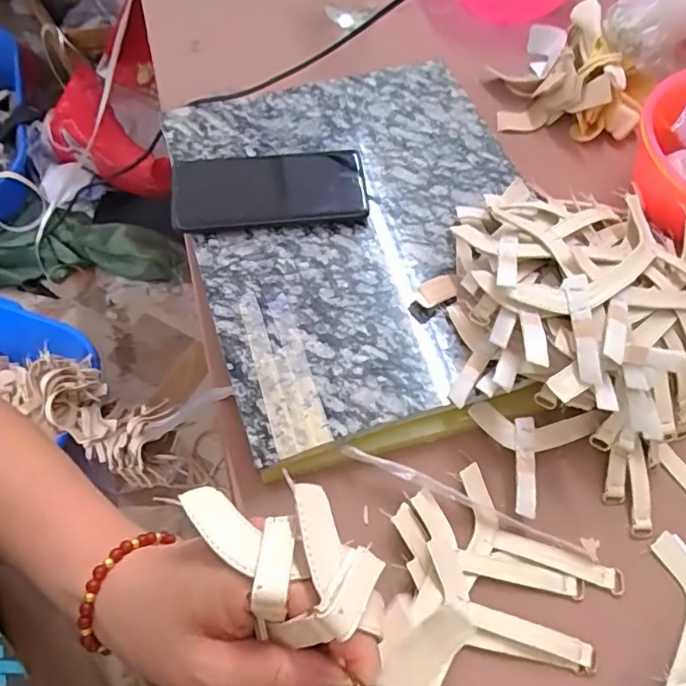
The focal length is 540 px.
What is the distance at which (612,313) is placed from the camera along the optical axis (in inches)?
14.46

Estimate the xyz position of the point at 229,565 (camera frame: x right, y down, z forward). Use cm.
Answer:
(-4.5, 8.8, 21.6)

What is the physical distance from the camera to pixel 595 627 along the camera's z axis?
1.189 feet

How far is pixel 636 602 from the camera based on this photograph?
0.370 m

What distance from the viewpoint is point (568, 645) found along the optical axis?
1.145 feet

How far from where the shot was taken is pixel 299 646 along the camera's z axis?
0.717ft

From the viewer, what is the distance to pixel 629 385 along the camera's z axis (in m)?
0.360

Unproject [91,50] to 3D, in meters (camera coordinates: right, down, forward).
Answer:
(-0.529, -0.616, 1.146)

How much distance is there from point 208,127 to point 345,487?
34.3cm

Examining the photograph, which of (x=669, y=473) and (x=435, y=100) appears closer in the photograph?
(x=669, y=473)

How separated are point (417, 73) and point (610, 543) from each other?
453 mm

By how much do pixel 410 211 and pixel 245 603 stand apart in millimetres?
349

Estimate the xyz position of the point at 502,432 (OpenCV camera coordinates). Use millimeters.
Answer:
(116, 65, 398)

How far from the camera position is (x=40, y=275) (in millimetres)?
1215

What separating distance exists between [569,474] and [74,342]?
2.911ft

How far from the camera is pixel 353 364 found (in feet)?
1.314

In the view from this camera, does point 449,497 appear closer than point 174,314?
Yes

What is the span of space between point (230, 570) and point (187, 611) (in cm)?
2.5

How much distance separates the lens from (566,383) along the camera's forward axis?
0.361 m

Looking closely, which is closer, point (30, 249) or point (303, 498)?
point (303, 498)

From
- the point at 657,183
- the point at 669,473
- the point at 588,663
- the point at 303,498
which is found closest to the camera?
the point at 303,498

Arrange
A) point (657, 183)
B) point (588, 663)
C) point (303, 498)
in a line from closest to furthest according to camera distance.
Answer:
point (303, 498) < point (588, 663) < point (657, 183)

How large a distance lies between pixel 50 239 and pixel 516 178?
42.41 inches
